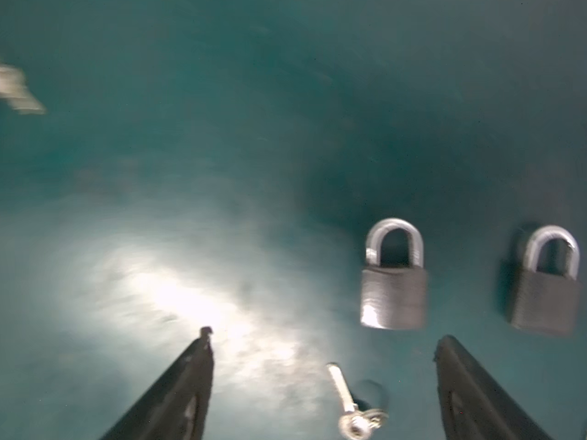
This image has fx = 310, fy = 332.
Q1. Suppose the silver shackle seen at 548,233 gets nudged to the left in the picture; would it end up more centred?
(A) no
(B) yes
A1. B

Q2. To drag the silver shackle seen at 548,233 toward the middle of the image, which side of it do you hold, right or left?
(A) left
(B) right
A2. A

